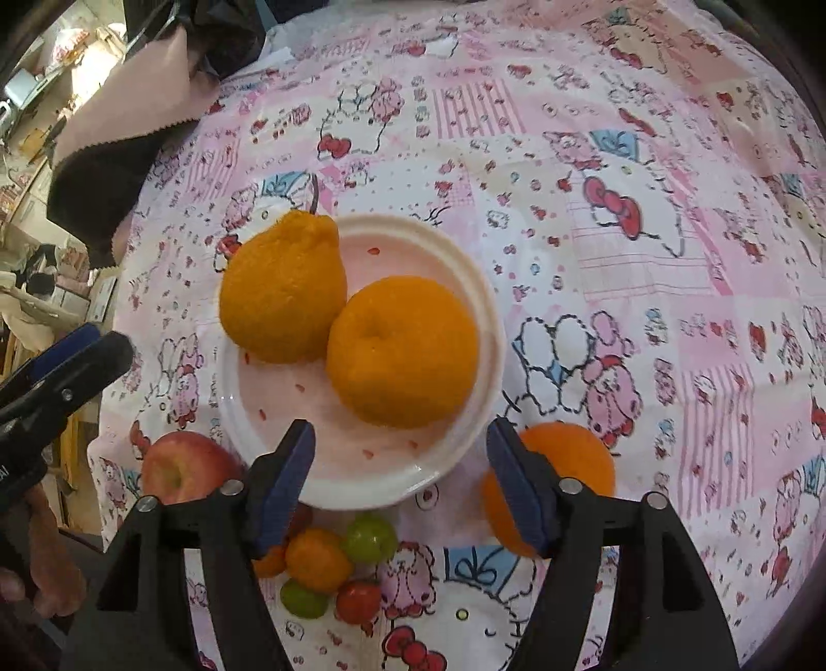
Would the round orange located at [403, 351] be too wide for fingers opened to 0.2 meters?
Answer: No
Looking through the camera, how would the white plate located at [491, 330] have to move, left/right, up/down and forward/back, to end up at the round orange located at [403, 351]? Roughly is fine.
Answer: 0.05 meters to the left / 0.01 meters down / 0.04 meters back
